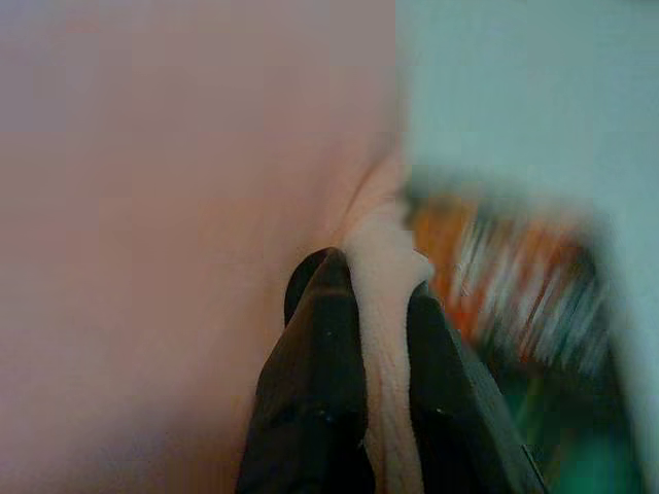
> From where the camera is, is point (339, 283) the more distant one compared to point (565, 315)? Write 1 for yes and 0 for no.
0
> Point (374, 220) vs point (615, 366), which is nearer the lens?
Point (374, 220).
> Measured from the camera, is point (505, 316) farther than point (232, 411)? Write 1 for yes and 0 for no.
1
